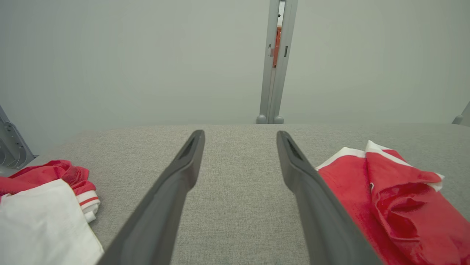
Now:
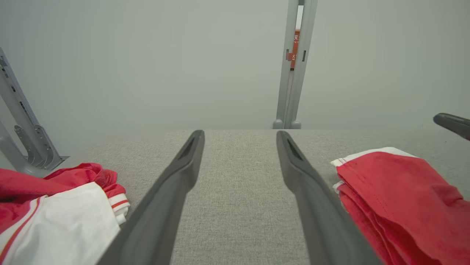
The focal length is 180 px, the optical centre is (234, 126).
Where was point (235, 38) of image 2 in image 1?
[217, 32]
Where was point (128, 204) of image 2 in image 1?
[98, 201]
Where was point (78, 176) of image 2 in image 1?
[45, 174]
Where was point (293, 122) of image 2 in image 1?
[276, 117]
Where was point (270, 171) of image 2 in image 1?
[247, 165]
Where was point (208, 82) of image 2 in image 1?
[189, 77]
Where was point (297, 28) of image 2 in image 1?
[279, 24]
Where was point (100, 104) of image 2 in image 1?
[76, 100]
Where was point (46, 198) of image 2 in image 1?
[8, 197]
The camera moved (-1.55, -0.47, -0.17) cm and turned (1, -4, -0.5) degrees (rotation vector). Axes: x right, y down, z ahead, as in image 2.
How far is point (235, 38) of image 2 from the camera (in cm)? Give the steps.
In image 1: (217, 32)
Lens distortion: small
Without the rotation = (217, 32) rotated by (-1, 4, 0.5) degrees = (231, 36)
Disparity in x = 231 - 235 = -4 px, too small to triangulate
Estimated depth ~ 57.6 cm
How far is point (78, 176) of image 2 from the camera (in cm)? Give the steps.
In image 1: (45, 174)
Lens distortion: too large to triangulate
Estimated depth ~ 23.6 cm
